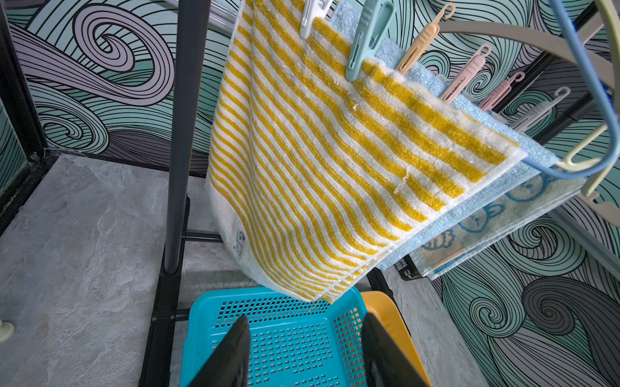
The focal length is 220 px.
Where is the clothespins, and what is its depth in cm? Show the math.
Location: (367, 36)
Edges: (354, 35), (380, 44)
Apparent size = √((380 - 354)² + (44 - 35)²) = 28 px
Physical size ≈ 2.4 cm
Depth = focal length × physical size / apparent size = 220 × 2.4 / 28 = 18.9 cm
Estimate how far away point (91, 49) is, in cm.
41.0
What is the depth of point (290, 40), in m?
0.232
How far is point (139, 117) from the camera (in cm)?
51.3
